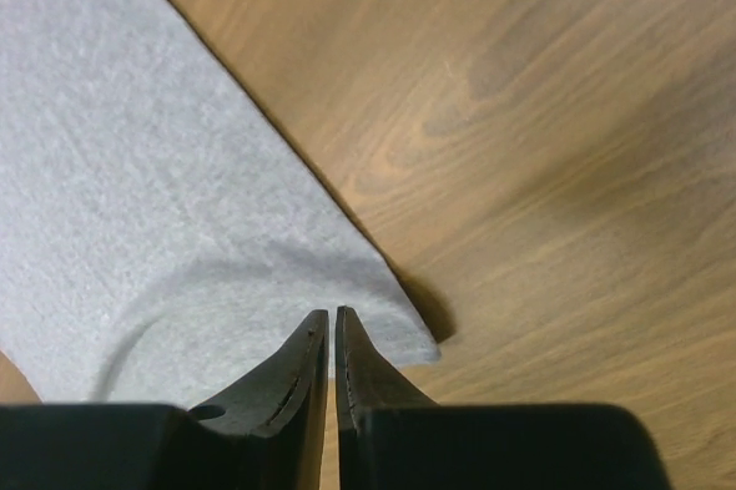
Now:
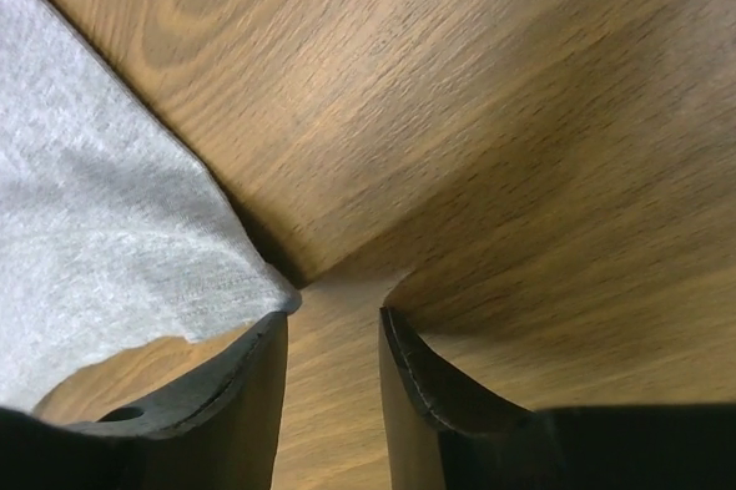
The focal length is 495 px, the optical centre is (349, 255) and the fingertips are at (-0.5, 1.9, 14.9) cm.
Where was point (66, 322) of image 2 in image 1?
[226, 369]
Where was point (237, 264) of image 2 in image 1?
[403, 323]
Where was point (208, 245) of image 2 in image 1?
[383, 309]
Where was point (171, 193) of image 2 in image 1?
[358, 273]
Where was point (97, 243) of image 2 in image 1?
[273, 308]
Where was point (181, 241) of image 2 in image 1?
[360, 306]
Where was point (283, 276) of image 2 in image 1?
[431, 333]
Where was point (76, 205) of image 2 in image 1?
[284, 279]
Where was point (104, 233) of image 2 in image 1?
[283, 300]
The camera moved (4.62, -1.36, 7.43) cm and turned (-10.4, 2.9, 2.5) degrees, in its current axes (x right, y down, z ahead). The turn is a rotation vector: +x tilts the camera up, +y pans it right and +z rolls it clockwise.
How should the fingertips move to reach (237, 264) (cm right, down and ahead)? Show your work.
In image 1: (403, 323)
Lens distortion: small
Corrected for the turn = (403, 323) rotated by (10.4, -2.9, -2.5) degrees = (378, 231)
Parallax in x = 378 - 237 = 141 px
Pixels from centre = 378 - 349 = 29 px
Depth = (focal length * move right - pixels from centre * move ahead) / parallax = (495 * 4.62 - 29 * 7.43) / 141 = (2286.9 - 215.47) / 141 = 2071.43 / 141 = 14.7 cm
Right of the camera = (x - centre x) * depth / focal length = (237 - 349) * 14.7 / 495 = -3.3 cm
Down from the camera = (y - centre y) * depth / focal length = (264 - 255) * 14.7 / 495 = 0.3 cm
From the fingertips = (right, down, depth) - fingertips = (-3.3, 0.3, 14.7) - (-0.5, 1.9, 14.9) = (-2.8, -1.6, -0.2) cm
Would the fingertips close on that exact spot? maybe
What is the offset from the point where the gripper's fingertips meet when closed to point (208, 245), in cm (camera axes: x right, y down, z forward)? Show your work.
In image 1: (383, 309)
Lens distortion: small
Corrected for the turn = (383, 309) rotated by (10.4, -2.9, -2.5) degrees = (358, 218)
Parallax in x = 358 - 208 = 150 px
Pixels from centre = 358 - 349 = 9 px
Depth = (focal length * move right - pixels from centre * move ahead) / parallax = (495 * 4.62 - 9 * 7.43) / 150 = (2286.9 - 66.87) / 150 = 2220.03 / 150 = 14.8 cm
Right of the camera = (x - centre x) * depth / focal length = (208 - 349) * 14.8 / 495 = -4.2 cm
Down from the camera = (y - centre y) * depth / focal length = (245 - 255) * 14.8 / 495 = -0.3 cm
From the fingertips = (right, down, depth) - fingertips = (-4.2, -0.3, 14.8) - (-0.5, 1.9, 14.9) = (-3.7, -2.2, -0.1) cm
Would the fingertips close on that exact spot? no
